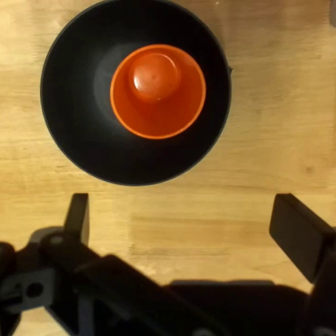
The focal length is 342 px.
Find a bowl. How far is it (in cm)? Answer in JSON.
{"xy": [77, 107], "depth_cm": 36.8}
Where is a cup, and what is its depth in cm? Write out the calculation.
Pixel: (158, 114)
Opposite edges: (122, 123), (194, 60)
Size in the image = sqrt((194 - 122)**2 + (123 - 60)**2) = 96 px
True size ~ 9.0 cm
Depth = focal length * true size / size in the image = 342 * 9.0 / 96 = 32.1 cm
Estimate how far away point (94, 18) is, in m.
0.303
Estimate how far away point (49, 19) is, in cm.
36.0
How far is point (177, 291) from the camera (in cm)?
9.5
